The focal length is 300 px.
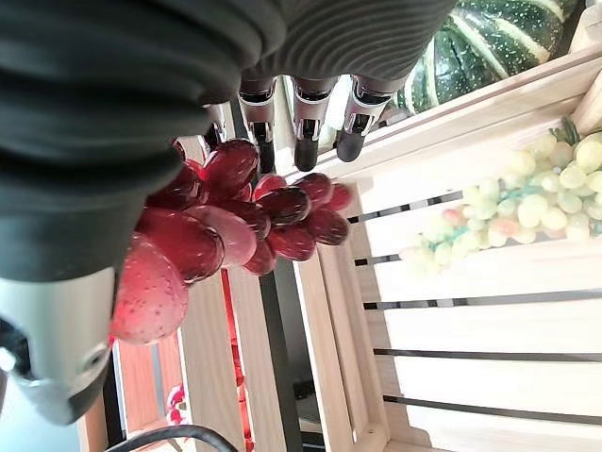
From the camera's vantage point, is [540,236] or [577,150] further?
[540,236]

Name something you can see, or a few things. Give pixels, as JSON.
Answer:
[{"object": "dark green striped pumpkin", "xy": [490, 46]}, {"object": "pale wooden slatted crate", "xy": [451, 320]}]

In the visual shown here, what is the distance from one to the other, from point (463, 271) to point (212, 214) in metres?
0.407

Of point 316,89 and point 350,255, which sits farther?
point 350,255

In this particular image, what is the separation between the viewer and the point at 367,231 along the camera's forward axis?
1.632ft

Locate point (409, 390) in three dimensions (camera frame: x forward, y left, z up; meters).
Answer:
(0.468, -0.172, -0.261)

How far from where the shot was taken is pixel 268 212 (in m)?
0.128

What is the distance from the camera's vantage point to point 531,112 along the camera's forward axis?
0.334 meters

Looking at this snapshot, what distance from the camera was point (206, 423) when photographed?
330mm

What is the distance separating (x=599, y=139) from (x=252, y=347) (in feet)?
1.459

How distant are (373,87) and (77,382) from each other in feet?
0.454

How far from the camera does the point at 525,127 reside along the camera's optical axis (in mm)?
372

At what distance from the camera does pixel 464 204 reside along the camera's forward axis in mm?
407

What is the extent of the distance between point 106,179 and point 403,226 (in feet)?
1.494

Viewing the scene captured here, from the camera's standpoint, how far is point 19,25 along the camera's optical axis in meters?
0.037

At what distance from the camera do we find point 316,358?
391 mm

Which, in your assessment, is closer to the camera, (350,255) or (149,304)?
(149,304)

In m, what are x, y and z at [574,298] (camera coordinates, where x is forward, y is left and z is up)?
(0.361, -0.323, -0.087)
